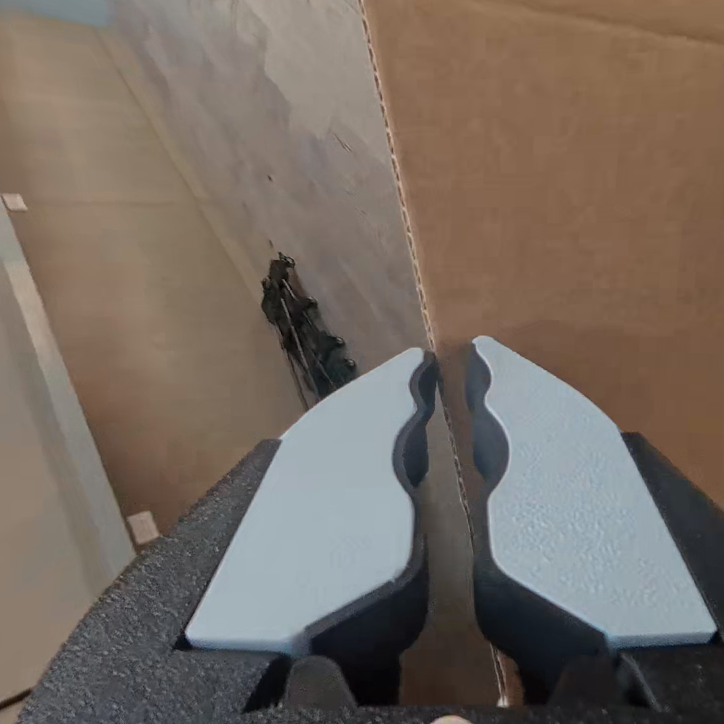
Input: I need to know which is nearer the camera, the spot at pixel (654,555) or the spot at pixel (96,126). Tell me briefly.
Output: Going with the spot at pixel (654,555).
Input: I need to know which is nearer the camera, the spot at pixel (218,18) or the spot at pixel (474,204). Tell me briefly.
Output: Going with the spot at pixel (474,204).
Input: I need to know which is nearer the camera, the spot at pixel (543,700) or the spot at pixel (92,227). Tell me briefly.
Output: Going with the spot at pixel (543,700).
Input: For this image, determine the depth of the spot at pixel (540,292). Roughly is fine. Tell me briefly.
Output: About 6 inches.
